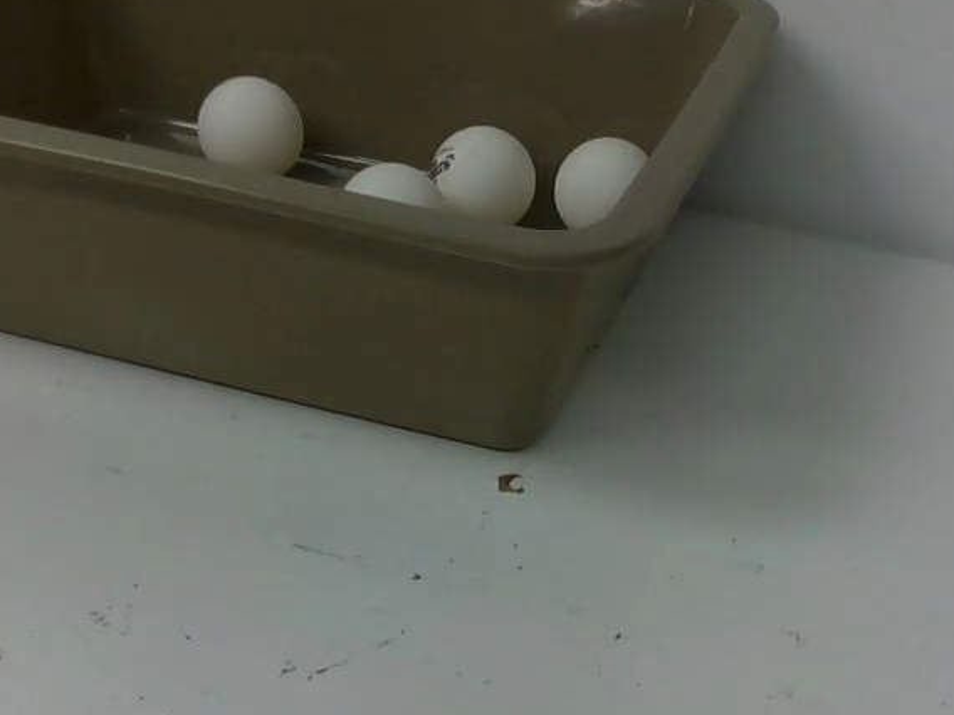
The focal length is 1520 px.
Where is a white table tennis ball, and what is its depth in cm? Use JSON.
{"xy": [249, 130], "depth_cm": 58.0}
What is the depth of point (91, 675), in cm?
39.2
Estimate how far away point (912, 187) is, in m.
0.599
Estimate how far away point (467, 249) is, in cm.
40.1
